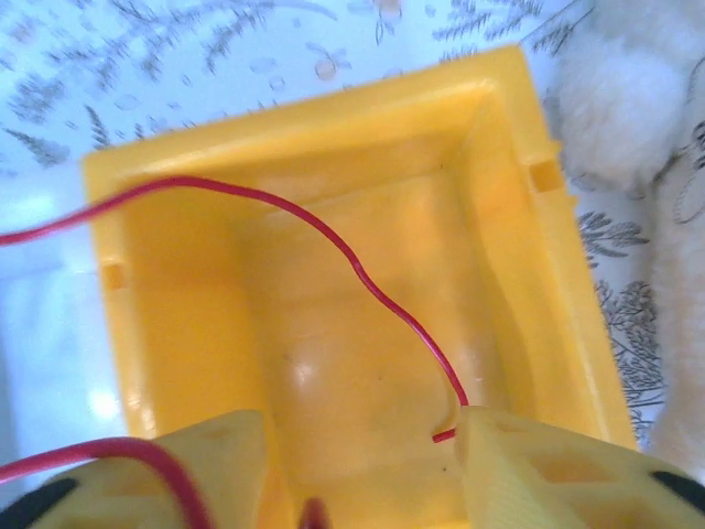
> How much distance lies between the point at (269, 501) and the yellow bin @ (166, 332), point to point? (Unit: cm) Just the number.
8.3
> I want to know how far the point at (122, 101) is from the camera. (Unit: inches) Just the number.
7.9
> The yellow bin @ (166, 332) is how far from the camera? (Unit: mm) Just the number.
122
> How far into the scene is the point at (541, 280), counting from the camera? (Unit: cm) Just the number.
10.8
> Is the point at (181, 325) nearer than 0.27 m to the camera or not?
yes
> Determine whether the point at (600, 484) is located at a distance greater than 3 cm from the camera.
yes
